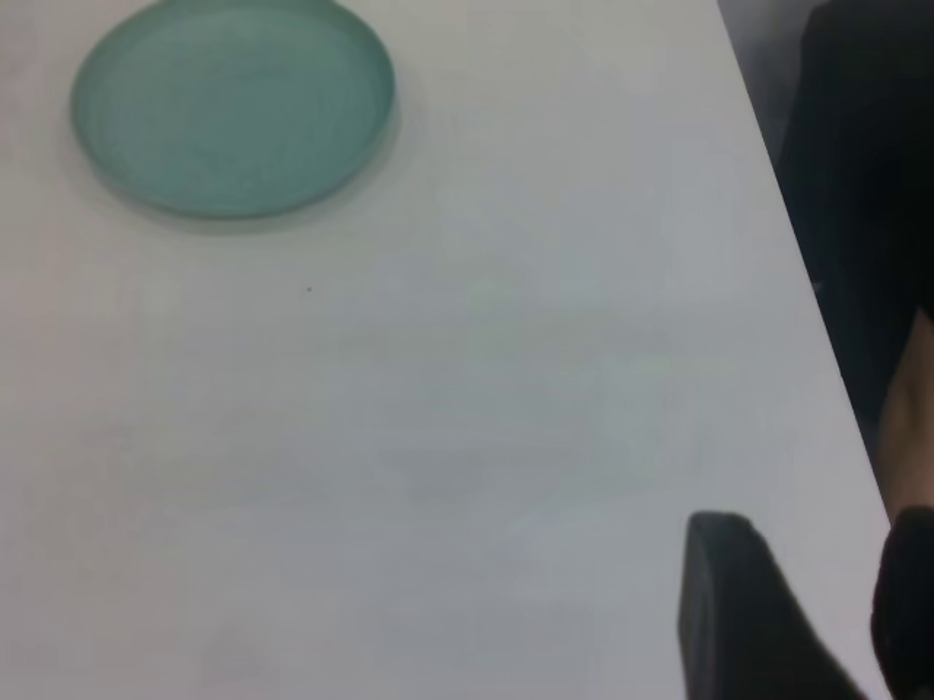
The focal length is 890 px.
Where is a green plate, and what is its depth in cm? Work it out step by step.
Pixel: (219, 108)
Opposite edges: (72, 108), (390, 108)
Apparent size = 390 - 72 = 318 px
Actual size: about 20.2 cm
Distance = focal length * actual size / apparent size = 890 * 20.2 / 318 = 56.5 cm
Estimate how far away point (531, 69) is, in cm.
61.9
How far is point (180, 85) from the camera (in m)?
0.590
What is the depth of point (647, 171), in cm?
57.5
